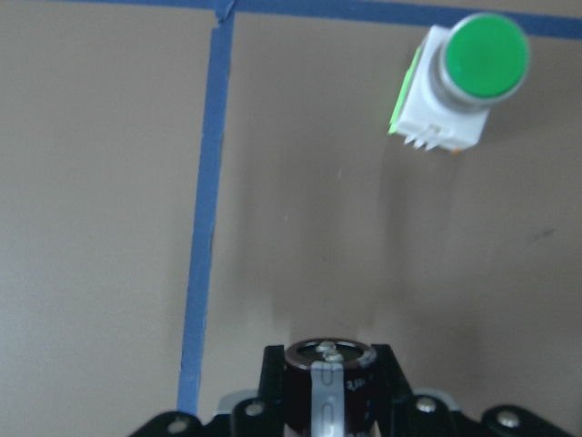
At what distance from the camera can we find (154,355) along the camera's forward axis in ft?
0.643

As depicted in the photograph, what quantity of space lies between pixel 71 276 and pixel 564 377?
0.230m

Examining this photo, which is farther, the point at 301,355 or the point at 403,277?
the point at 403,277

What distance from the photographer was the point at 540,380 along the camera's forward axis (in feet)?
0.615

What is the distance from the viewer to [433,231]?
0.189m

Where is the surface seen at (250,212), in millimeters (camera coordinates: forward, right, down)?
(193, -20, -2)

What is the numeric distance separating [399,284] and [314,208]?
0.052 metres

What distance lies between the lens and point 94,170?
0.644ft

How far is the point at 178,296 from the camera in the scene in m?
0.195

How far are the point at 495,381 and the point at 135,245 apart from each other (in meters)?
0.175

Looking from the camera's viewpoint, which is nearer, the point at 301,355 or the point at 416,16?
the point at 301,355

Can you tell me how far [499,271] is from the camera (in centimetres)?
18.8

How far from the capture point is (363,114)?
189mm

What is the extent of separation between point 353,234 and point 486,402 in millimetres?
97

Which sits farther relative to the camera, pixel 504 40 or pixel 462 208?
pixel 462 208

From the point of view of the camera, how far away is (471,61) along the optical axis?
127 millimetres

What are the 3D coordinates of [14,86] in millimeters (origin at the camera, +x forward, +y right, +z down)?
(197, -133, -62)

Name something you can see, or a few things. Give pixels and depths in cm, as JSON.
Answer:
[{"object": "capacitor", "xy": [328, 390], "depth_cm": 12.7}, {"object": "green cap", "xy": [465, 82], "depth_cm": 12.7}]
